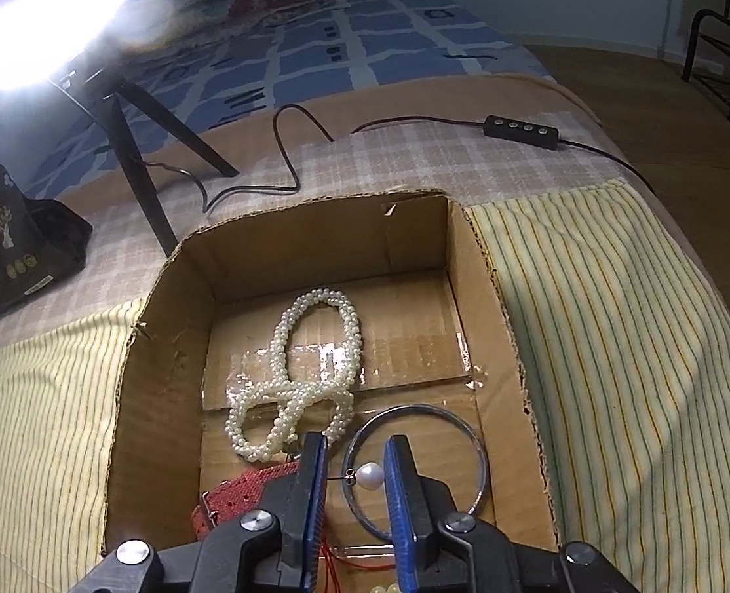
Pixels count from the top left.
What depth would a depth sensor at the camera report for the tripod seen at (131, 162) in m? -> 0.281 meters
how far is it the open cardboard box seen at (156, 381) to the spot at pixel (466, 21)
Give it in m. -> 0.819 meters
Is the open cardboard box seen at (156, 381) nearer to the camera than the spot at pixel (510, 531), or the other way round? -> the spot at pixel (510, 531)
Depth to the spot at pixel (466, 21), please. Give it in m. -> 0.653 meters
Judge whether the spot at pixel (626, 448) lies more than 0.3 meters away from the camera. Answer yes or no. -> no
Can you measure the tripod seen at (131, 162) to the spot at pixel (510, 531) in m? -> 0.359 meters
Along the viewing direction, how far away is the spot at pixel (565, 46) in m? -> 1.305 meters
